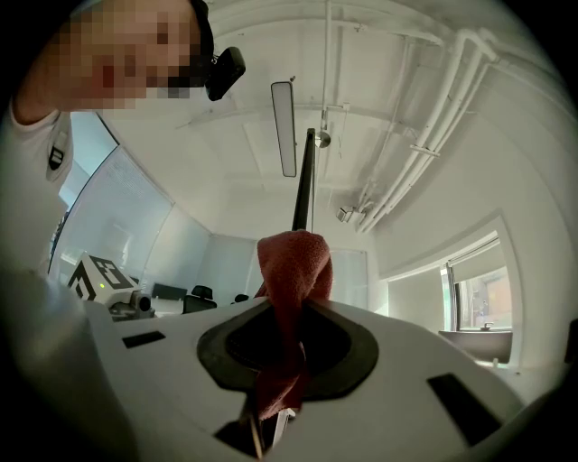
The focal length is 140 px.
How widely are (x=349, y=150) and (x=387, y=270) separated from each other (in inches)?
91.43

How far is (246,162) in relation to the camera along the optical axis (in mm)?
2792

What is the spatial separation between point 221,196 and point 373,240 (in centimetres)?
385.9

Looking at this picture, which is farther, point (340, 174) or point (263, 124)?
point (340, 174)

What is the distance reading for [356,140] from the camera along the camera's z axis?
196.6 cm

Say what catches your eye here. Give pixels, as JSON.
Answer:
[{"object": "cloth", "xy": [293, 270]}]

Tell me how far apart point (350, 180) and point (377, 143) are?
0.998 m

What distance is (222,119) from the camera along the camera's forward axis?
5.957ft

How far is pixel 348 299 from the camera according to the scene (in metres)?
2.310

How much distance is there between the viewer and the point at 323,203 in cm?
328.7

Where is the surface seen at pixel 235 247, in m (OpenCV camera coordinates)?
(-1.250, 0.420, 2.929)

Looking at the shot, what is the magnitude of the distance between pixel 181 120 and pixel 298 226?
3.105 metres

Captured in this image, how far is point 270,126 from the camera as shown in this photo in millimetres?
2000

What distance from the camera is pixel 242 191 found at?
3649mm

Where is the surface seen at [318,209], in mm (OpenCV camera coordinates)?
(661, -463, 3213)

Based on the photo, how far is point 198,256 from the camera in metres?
2.673

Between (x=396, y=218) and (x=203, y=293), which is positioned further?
(x=396, y=218)

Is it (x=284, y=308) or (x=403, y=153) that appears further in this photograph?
(x=403, y=153)
